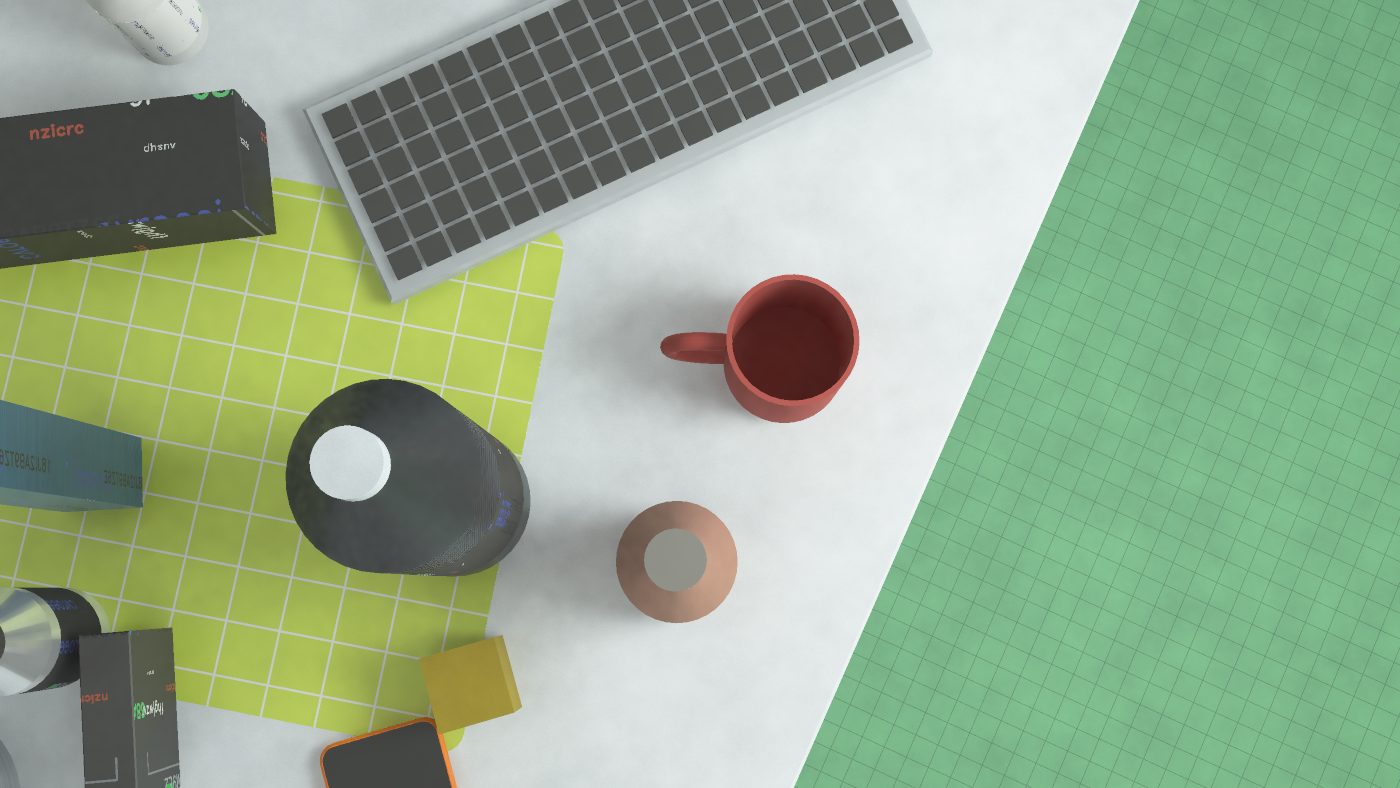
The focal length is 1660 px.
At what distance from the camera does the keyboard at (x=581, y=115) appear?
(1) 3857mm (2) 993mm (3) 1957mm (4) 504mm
2
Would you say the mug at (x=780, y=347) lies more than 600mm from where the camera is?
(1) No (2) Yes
2
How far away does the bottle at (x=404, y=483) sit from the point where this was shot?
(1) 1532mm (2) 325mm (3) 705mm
3
